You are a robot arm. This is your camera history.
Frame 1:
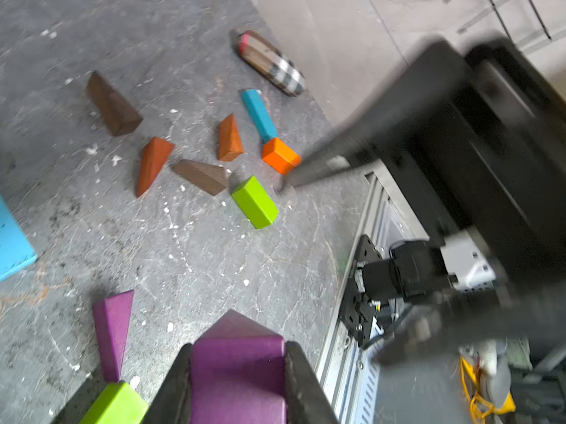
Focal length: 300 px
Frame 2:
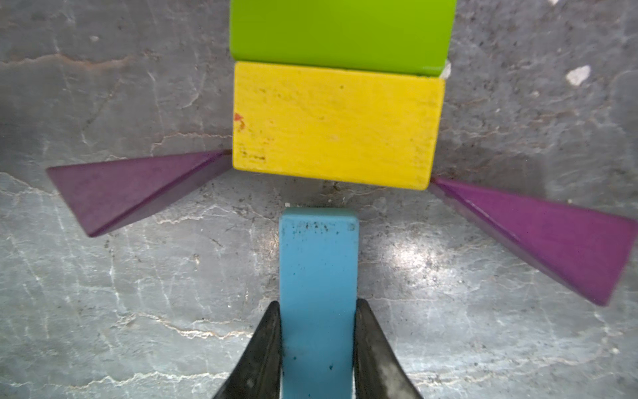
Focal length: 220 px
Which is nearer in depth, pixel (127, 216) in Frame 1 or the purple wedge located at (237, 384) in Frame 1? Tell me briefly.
Pretty sure it's the purple wedge located at (237, 384) in Frame 1.
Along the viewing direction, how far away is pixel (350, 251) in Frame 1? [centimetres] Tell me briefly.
It's about 58.9 cm away.
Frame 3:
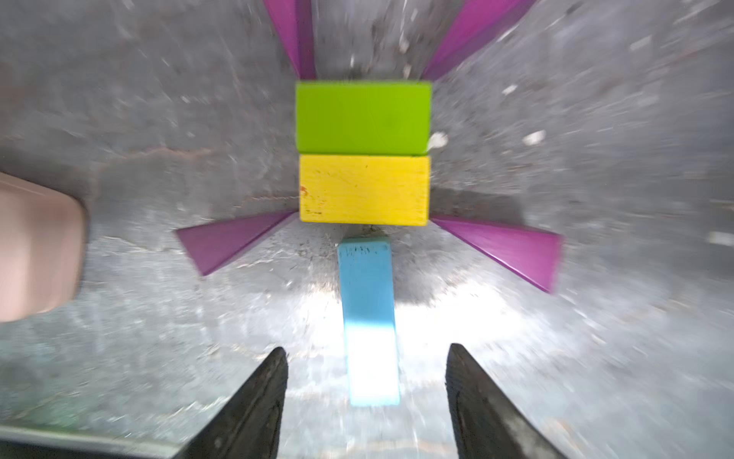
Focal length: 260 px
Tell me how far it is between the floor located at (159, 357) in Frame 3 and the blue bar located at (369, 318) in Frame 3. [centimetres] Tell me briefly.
It's about 14.3 cm.
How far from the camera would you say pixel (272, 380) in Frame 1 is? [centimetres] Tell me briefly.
Maybe 8.2 cm.
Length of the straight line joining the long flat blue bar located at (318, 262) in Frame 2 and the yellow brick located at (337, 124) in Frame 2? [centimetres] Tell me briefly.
4.6 cm or so.
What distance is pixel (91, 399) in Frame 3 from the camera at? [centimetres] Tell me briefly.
17.3 cm, roughly.
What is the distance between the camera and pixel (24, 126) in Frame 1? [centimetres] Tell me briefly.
Maybe 23.3 cm.
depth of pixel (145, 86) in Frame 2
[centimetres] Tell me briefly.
Looks like 9.5 cm.
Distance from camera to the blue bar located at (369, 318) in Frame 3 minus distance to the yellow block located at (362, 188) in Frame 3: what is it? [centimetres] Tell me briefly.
by 2.2 cm
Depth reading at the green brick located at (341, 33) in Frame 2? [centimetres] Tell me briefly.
Maybe 6.0 cm.
